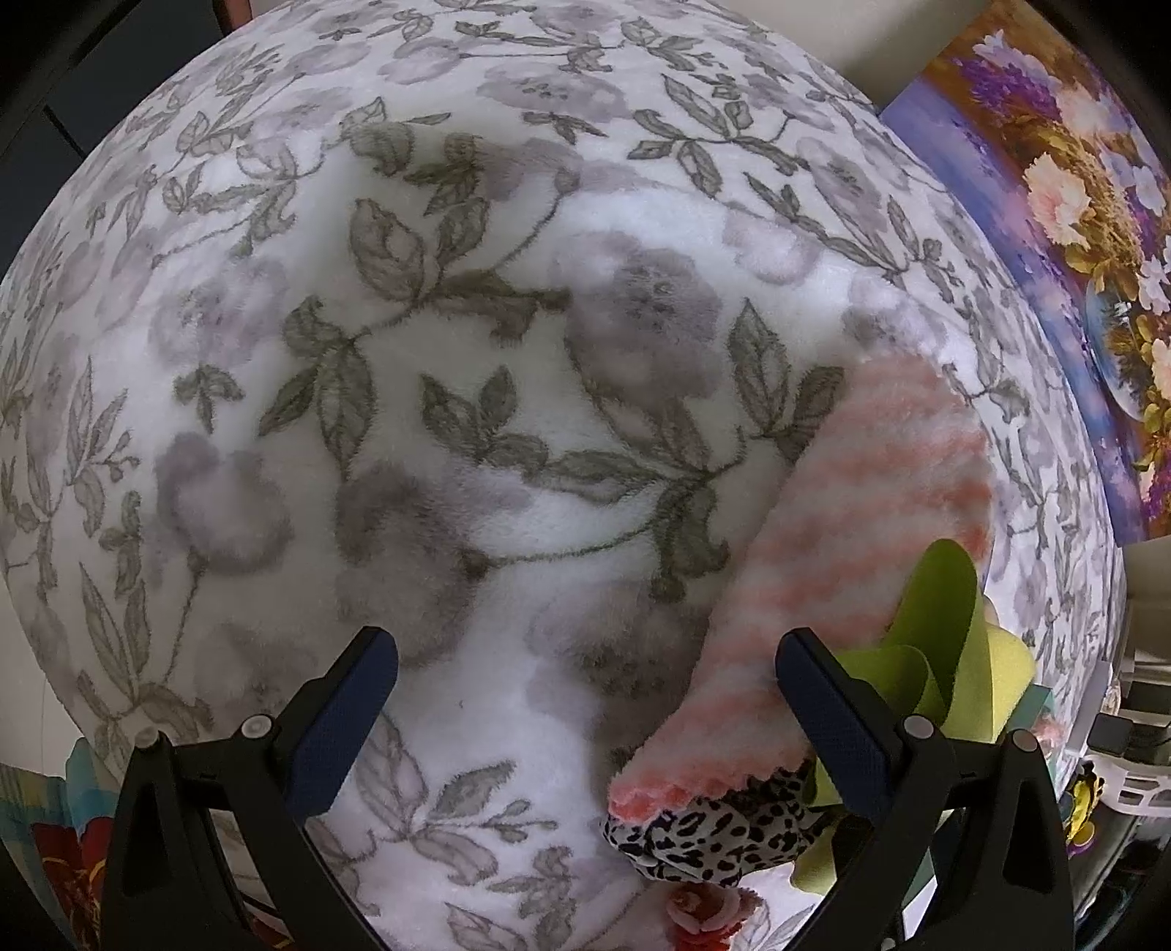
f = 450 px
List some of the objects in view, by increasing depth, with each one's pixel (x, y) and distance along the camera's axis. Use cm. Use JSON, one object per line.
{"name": "green felt leaf", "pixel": [933, 660], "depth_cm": 9.2}
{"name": "leopard print fabric", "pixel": [761, 826], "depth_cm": 9.9}
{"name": "pink striped cloth", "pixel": [901, 465], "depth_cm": 12.4}

